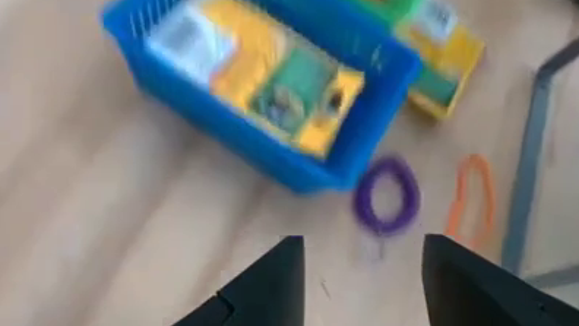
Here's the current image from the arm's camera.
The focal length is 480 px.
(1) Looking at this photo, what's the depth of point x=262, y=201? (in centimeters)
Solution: Roughly 28.8 cm
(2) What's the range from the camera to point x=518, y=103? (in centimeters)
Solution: Roughly 38.8 cm
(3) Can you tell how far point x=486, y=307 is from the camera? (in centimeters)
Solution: Roughly 7.1 cm
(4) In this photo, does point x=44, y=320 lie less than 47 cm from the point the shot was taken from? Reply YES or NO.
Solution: YES
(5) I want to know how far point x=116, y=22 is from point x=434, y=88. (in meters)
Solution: Roughly 0.223 m
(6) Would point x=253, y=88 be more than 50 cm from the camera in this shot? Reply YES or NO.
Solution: NO
